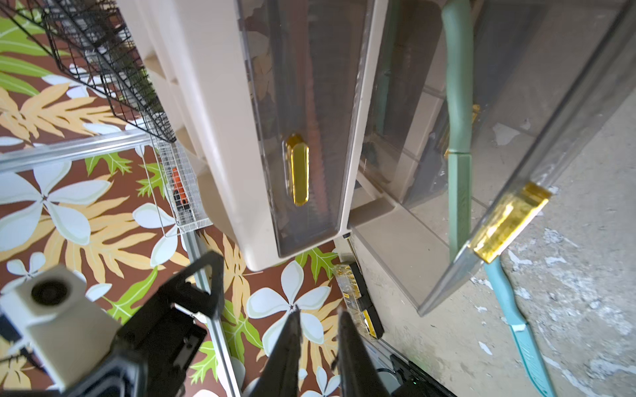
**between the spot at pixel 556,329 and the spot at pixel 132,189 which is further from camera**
The spot at pixel 132,189.

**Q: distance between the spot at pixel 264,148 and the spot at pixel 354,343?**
Approx. 3.9 inches.

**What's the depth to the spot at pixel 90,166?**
Approx. 24.5 inches.

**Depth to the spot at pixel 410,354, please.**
Approx. 19.6 inches.

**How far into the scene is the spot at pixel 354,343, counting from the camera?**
Approx. 3.1 inches.

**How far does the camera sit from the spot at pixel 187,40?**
Approx. 3.3 inches.

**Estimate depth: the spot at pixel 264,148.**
Approx. 5.1 inches.

